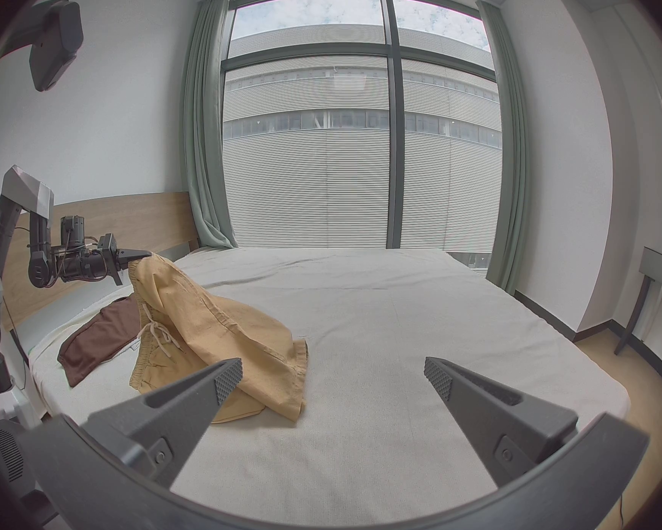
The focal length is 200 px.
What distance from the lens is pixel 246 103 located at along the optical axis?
4.030 ft

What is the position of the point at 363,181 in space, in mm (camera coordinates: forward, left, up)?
(1438, -254, 644)

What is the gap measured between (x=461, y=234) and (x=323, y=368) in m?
1.567

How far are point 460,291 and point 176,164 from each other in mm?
2052

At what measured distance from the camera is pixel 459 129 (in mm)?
1182

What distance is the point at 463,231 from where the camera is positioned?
1422 millimetres

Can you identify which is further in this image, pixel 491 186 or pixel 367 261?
pixel 491 186

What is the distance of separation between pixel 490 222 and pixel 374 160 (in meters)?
1.127

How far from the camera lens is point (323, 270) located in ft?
3.309

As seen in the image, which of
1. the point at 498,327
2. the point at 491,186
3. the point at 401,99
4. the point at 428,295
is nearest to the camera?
the point at 498,327

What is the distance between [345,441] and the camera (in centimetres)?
25.6

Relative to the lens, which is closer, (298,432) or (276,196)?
(298,432)

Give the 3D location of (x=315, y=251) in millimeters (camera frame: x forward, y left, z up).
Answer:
(1353, 106, 91)

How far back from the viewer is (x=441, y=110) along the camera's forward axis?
1.153 metres

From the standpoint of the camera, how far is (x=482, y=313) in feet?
1.890

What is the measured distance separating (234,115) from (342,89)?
0.893 m

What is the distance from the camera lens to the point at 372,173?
1418 millimetres

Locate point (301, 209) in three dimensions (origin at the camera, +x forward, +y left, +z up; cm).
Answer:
(149.6, 23.0, 43.2)

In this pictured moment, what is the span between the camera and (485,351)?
40.6cm

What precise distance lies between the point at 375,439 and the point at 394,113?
1727mm

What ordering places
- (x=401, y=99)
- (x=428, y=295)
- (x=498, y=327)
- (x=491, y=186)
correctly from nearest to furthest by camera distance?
(x=498, y=327) → (x=428, y=295) → (x=401, y=99) → (x=491, y=186)

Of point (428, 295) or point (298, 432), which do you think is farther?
point (428, 295)

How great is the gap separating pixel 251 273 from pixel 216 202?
798mm
